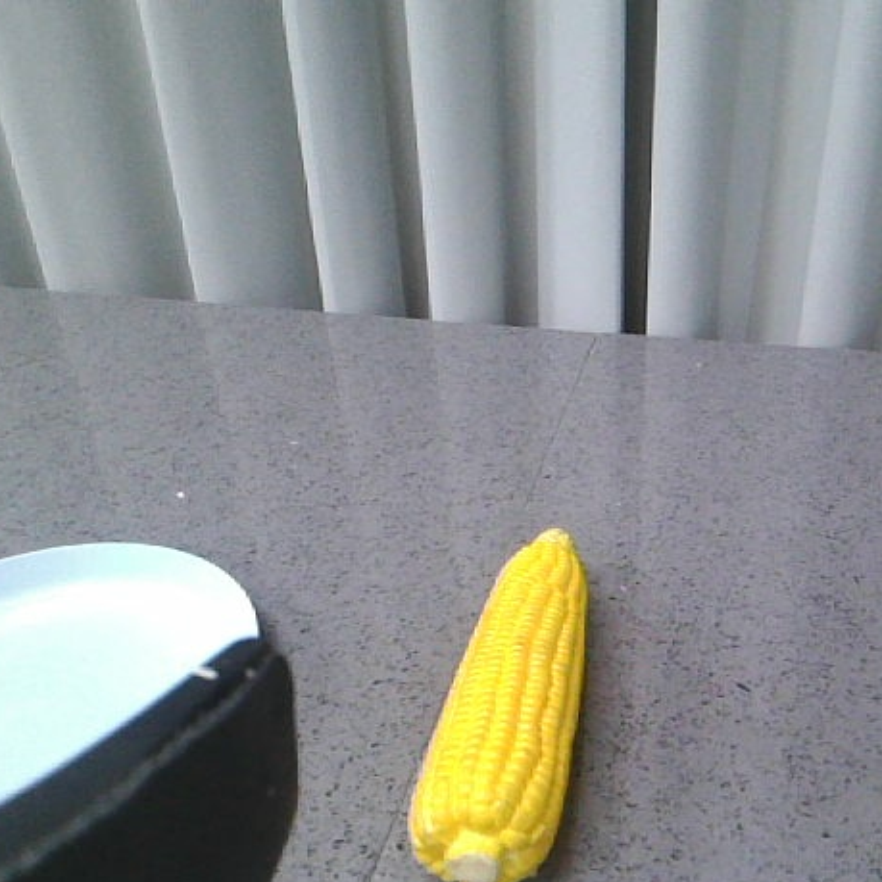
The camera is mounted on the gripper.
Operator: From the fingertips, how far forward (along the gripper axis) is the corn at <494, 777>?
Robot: Around 15.2 cm to go.
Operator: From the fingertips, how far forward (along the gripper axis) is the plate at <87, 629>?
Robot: Around 27.5 cm to go.
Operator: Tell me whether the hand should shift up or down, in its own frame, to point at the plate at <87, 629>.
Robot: To aim directly at the plate at <87, 629>, the end effector must shift, in its own frame, down.
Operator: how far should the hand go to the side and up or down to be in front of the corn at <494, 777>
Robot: Shift 3.3 cm to the left and 14.0 cm down.
